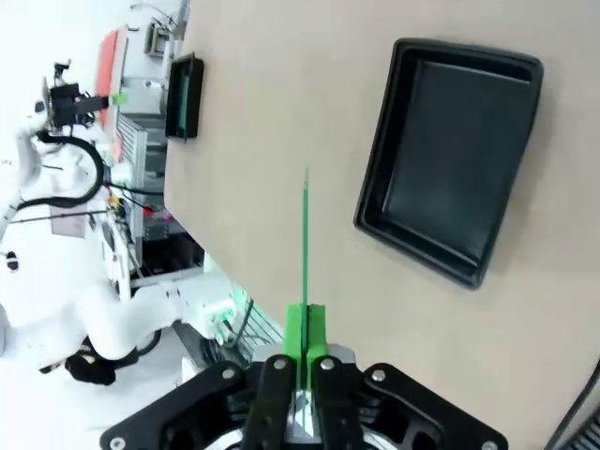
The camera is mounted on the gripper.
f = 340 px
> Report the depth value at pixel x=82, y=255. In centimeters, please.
Roughly 279.0 cm.
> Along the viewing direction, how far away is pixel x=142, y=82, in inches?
Roughly 56.4 in.
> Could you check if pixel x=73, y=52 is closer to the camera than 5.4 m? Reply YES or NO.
YES.
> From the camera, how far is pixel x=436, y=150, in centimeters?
Roughly 28.3 cm.
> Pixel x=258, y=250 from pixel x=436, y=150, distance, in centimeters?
Roughly 32.2 cm.
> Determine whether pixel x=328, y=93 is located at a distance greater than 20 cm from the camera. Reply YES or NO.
YES.
